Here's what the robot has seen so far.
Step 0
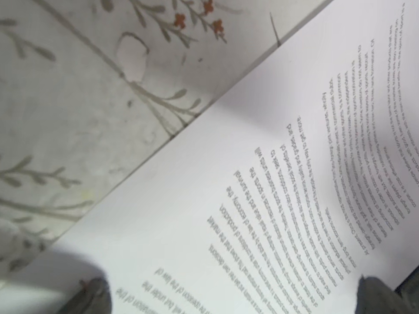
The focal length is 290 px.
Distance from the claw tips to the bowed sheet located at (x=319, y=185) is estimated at 0.08 m.
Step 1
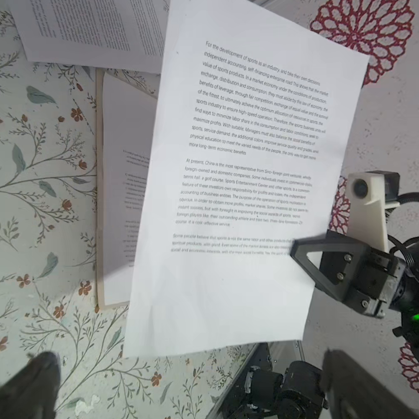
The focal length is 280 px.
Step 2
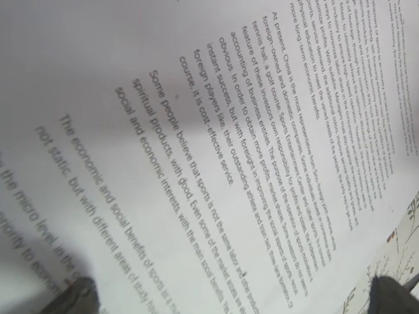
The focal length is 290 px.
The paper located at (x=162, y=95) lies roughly 0.07 m from the fingertips.
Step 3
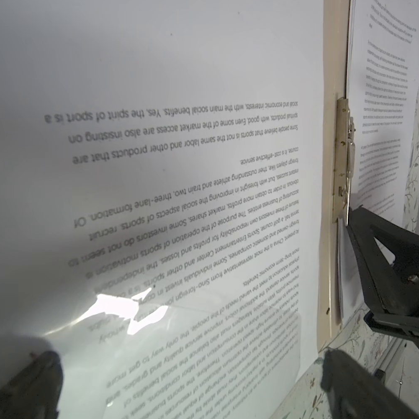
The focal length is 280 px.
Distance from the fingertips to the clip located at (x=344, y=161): 0.20 m.
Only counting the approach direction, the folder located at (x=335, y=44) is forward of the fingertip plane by 0.16 m.
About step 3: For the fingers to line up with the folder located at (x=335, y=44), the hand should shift 0.10 m to the right.
